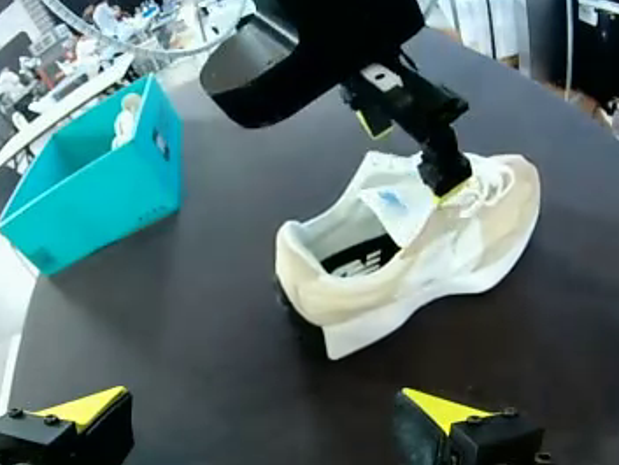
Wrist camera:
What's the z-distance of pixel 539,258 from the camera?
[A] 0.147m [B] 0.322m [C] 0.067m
B
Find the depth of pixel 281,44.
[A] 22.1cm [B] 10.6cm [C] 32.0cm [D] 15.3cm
D
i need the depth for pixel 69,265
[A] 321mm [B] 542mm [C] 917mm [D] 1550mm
B
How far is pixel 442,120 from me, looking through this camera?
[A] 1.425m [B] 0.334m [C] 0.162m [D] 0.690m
C
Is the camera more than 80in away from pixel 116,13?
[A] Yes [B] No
A
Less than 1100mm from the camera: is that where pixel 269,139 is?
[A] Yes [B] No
A
